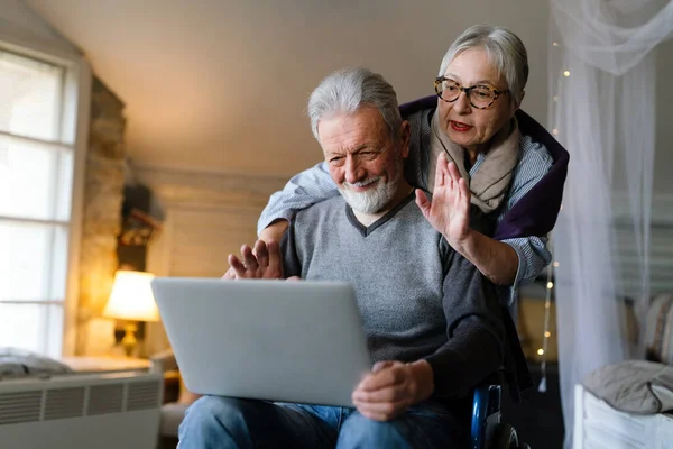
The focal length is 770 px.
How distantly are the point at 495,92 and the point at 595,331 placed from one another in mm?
1936

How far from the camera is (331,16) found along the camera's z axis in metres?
4.43

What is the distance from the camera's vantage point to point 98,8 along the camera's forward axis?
14.2ft

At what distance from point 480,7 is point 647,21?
1389 millimetres

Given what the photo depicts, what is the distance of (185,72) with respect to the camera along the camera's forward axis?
15.7ft

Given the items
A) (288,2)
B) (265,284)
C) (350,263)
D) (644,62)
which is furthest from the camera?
(288,2)

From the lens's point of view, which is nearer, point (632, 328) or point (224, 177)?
point (632, 328)

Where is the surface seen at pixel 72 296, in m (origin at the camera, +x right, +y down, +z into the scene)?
(-1.56, 0.43, 4.52)

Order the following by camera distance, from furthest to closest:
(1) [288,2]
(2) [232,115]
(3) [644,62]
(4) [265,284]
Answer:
(2) [232,115] → (1) [288,2] → (3) [644,62] → (4) [265,284]

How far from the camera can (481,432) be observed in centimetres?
138

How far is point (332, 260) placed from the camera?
167 centimetres

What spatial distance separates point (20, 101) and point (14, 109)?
67mm

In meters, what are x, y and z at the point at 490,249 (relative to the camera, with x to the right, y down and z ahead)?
(0.30, 0.05, 1.49)

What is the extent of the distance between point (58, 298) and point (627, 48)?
333 centimetres

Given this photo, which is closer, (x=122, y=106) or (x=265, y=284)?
(x=265, y=284)

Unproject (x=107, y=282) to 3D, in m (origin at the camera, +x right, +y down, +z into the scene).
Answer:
(-1.43, 0.36, 4.77)

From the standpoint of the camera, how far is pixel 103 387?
136 inches

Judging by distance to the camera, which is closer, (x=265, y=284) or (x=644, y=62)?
(x=265, y=284)

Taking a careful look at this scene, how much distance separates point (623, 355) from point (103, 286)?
3029mm

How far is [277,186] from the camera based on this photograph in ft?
19.9

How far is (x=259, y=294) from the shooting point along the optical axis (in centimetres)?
121

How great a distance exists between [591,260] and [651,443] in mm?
774

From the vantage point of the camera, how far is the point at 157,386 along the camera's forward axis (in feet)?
12.3
